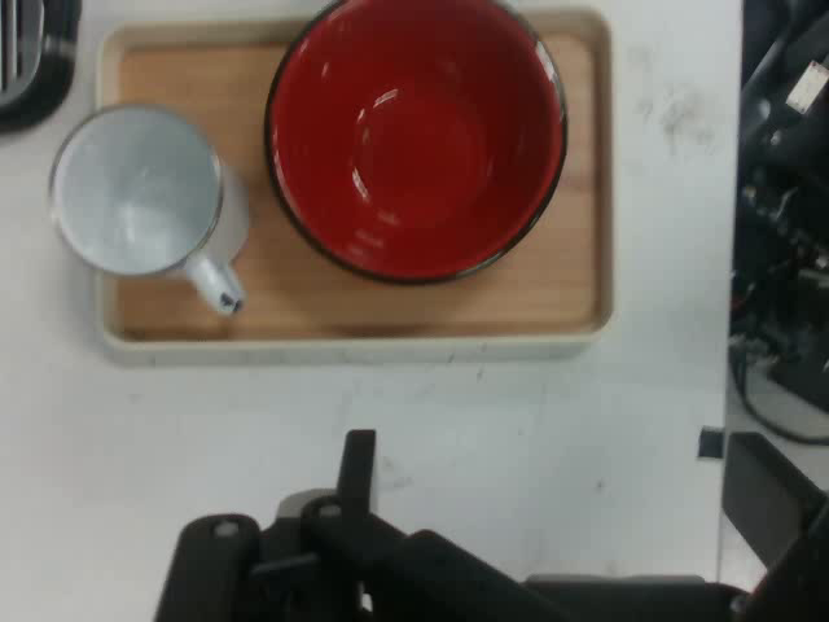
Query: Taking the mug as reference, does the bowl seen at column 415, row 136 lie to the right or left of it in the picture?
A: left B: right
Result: B
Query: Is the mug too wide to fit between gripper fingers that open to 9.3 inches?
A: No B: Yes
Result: A
